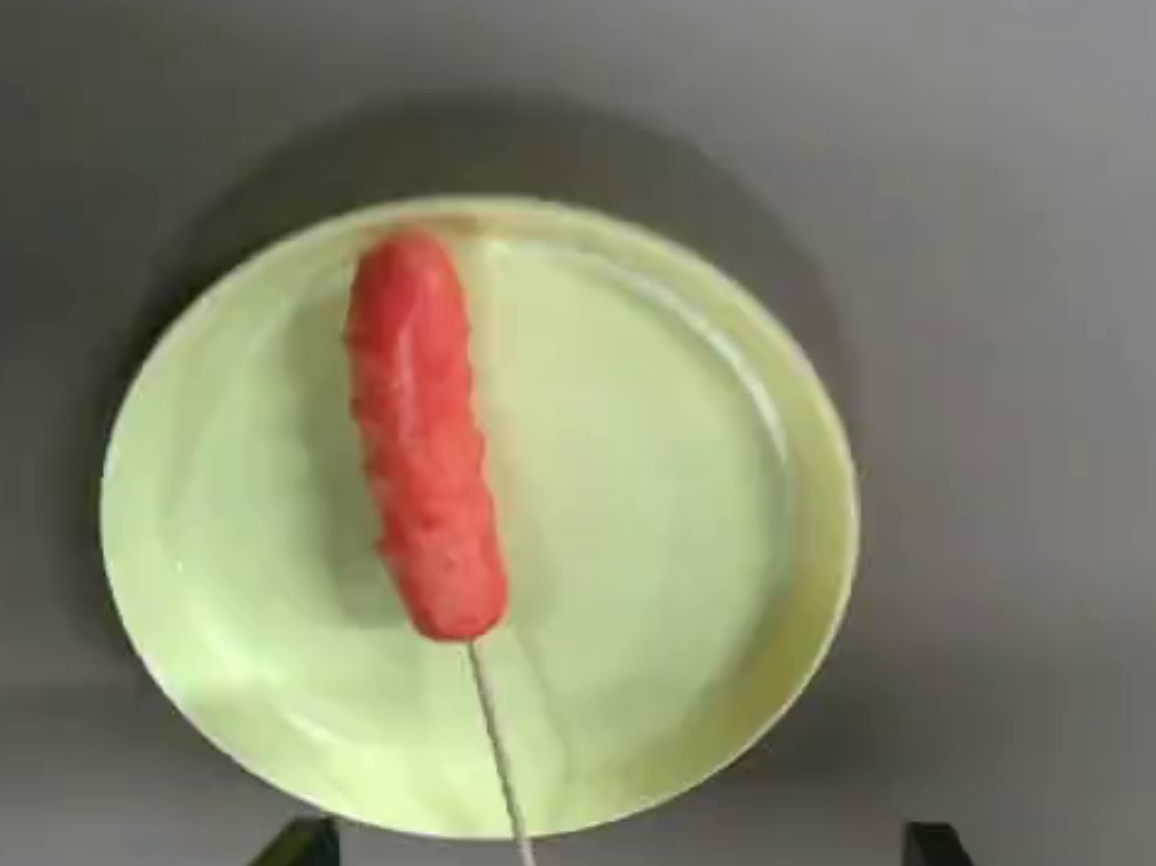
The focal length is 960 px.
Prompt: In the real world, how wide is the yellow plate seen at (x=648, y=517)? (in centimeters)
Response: 18.7 cm

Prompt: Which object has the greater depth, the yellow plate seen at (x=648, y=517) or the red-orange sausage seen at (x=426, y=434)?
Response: The yellow plate

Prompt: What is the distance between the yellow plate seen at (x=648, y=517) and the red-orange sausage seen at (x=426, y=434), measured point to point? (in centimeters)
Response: 7.0 cm

